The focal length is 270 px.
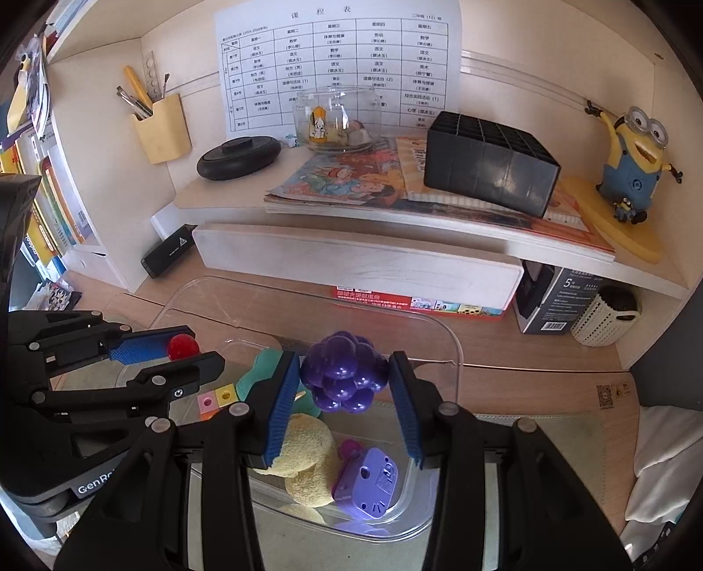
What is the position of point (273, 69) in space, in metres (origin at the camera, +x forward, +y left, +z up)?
(0.238, 0.085, 0.260)

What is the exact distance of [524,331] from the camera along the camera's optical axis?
267 mm

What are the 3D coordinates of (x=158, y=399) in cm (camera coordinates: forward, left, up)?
(8.8, 7.9, -4.8)

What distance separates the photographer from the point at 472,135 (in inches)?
5.40

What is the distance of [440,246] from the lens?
0.151 meters

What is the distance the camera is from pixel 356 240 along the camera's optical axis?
15.7 cm

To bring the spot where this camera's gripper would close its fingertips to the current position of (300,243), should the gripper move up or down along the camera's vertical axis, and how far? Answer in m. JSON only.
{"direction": "up", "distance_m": 0.064}

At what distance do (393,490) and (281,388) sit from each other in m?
0.143

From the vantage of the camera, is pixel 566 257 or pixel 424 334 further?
pixel 424 334

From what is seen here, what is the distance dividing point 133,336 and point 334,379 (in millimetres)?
116

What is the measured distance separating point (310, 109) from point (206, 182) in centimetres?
12.5

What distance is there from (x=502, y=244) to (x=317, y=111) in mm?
184

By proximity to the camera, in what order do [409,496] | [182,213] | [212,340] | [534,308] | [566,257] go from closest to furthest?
[566,257] < [409,496] < [182,213] < [534,308] < [212,340]

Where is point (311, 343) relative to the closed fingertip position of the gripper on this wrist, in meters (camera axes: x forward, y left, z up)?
(0.153, 0.036, -0.025)

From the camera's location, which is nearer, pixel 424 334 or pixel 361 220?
pixel 361 220

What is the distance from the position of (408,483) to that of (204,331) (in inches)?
10.84

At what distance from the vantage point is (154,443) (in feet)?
0.171

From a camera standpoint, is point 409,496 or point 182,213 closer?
point 409,496

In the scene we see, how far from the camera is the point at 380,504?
0.138 meters

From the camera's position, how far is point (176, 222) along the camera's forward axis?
379 mm

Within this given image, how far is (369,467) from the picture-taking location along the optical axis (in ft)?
0.515

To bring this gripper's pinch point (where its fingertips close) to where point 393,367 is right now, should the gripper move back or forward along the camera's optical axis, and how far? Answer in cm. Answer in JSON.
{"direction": "back", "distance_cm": 2.4}

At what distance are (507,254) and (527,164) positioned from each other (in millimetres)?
60

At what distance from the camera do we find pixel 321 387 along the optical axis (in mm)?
108

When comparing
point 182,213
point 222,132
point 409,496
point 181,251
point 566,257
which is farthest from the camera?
point 181,251

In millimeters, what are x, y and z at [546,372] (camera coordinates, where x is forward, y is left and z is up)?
(231, -230, -98)

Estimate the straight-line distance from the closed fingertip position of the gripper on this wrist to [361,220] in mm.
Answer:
84
